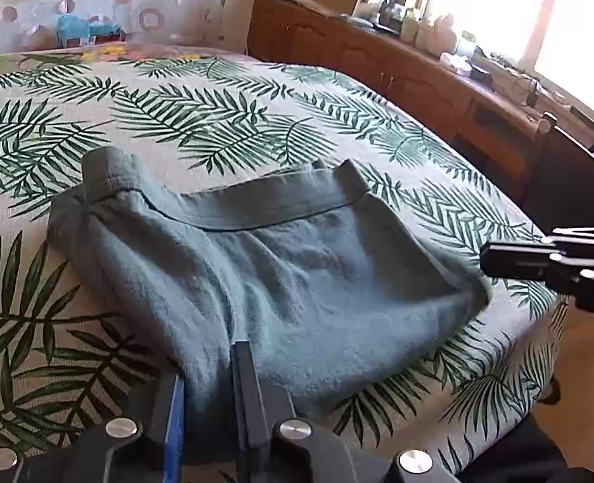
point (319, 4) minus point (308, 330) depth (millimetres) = 1594
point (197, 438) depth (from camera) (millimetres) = 110
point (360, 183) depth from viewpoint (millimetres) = 261
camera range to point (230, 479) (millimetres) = 126
